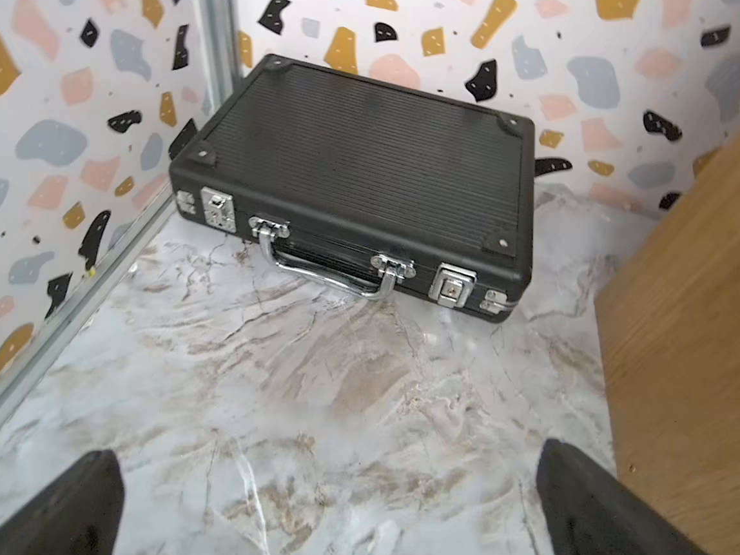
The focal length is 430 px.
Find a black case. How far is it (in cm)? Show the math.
Location: (391, 171)
Edges: (198, 133), (531, 225)
Size in the image = √((531 − 198)² + (225 − 133)²) = 345 px
True size ≈ 29.2 cm
Depth = focal length × true size / size in the image = 430 × 29.2 / 345 = 36.4 cm
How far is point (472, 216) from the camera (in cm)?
34.2
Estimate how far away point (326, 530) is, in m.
0.258
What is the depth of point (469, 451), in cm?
29.1
